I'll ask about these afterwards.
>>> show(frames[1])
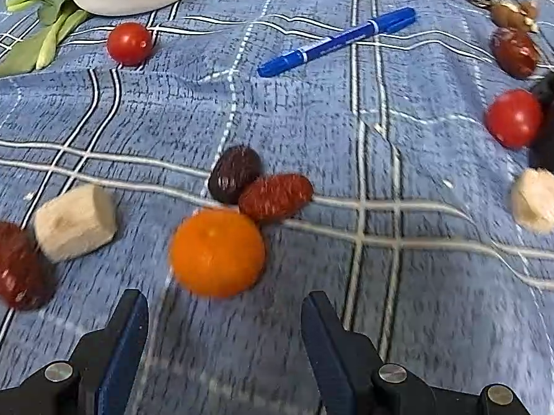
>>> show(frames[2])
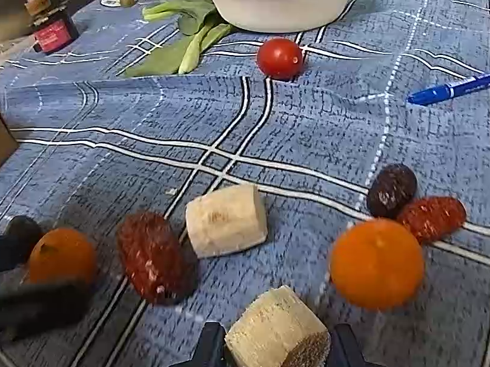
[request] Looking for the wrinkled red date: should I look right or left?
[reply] left
